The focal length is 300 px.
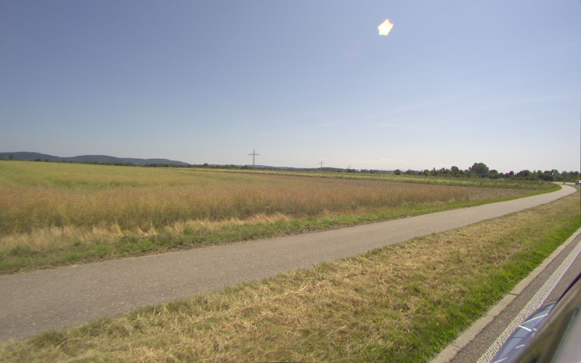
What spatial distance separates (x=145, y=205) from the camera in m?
8.59

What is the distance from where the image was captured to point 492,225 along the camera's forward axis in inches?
421

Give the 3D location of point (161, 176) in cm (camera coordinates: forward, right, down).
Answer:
(2521, -1048, -9)

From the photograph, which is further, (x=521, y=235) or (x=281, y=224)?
(x=281, y=224)

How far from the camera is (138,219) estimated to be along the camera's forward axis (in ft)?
28.2

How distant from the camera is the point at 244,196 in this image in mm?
11454

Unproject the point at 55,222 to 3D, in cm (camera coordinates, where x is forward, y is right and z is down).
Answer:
(753, -580, 107)

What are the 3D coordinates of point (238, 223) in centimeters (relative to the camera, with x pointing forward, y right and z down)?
(981, -157, 142)

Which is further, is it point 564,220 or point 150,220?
point 564,220

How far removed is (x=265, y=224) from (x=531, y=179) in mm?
81267

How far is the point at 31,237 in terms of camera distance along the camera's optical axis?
6827 millimetres

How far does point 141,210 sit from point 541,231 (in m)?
11.1

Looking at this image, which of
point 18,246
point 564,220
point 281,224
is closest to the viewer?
point 18,246

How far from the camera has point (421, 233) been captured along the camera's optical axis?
10141mm

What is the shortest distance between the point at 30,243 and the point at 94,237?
120 centimetres

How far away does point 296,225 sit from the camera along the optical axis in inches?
401

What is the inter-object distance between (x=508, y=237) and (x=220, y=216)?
8856 mm

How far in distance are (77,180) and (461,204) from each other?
79.4 feet

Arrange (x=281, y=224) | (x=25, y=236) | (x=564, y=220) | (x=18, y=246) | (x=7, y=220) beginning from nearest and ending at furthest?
(x=18, y=246) < (x=25, y=236) < (x=7, y=220) < (x=281, y=224) < (x=564, y=220)

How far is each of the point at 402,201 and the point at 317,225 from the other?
867cm

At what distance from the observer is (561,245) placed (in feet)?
23.0

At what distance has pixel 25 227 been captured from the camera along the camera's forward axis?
276 inches

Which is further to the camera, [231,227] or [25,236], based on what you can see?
[231,227]
